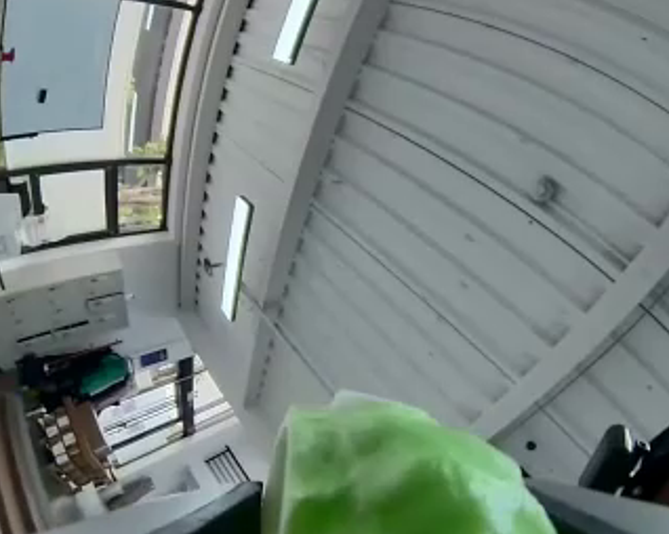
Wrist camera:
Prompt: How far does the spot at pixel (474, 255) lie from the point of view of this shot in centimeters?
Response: 163 centimetres, roughly.

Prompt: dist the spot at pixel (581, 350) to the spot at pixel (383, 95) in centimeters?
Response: I get 184 centimetres.

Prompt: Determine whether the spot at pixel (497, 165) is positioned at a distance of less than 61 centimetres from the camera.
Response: No.

